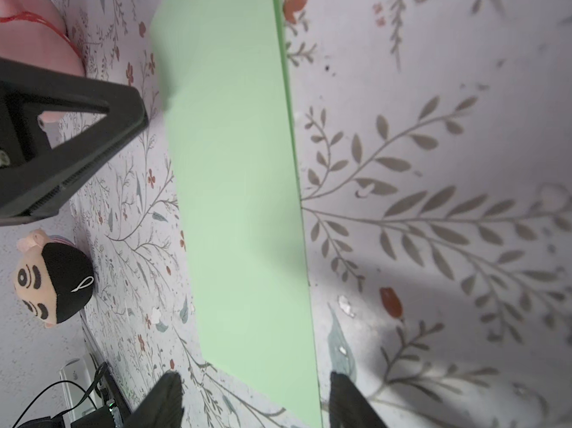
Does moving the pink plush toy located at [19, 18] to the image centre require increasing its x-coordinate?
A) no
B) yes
B) yes
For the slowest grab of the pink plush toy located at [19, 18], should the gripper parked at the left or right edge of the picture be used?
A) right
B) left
A) right
